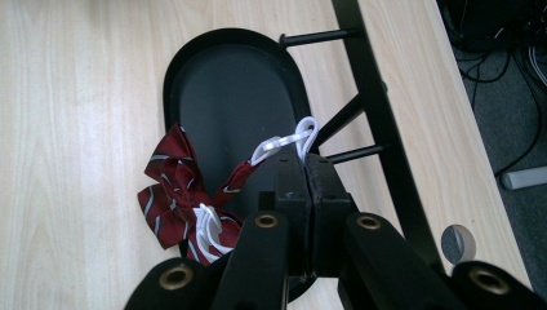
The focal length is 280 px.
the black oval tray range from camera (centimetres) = 33
